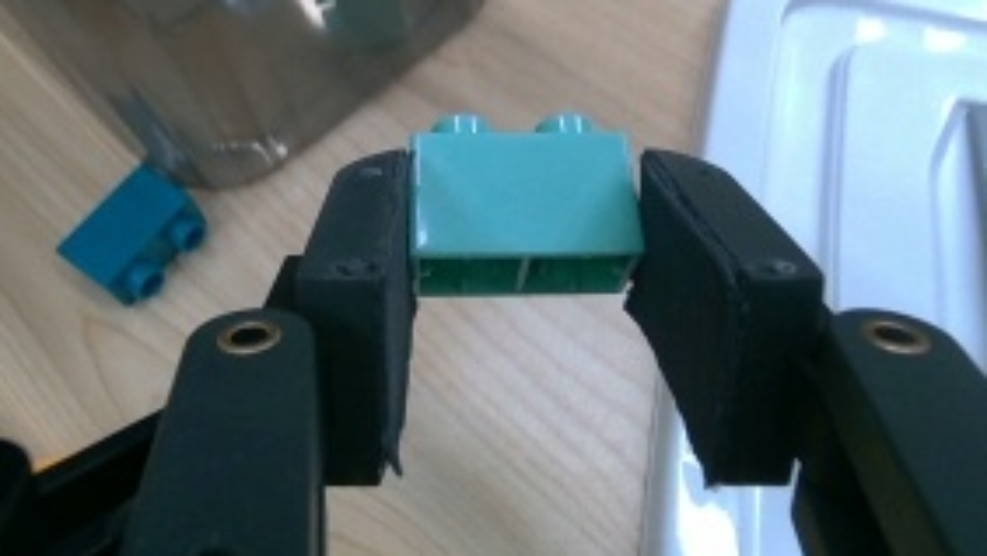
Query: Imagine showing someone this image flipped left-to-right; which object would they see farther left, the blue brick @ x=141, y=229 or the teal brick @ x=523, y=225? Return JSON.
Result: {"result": "the teal brick"}
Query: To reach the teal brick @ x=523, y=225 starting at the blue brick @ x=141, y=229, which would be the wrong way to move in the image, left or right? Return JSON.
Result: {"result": "left"}
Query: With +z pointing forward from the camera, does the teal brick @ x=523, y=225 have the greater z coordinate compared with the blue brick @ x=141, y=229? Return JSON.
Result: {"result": "no"}
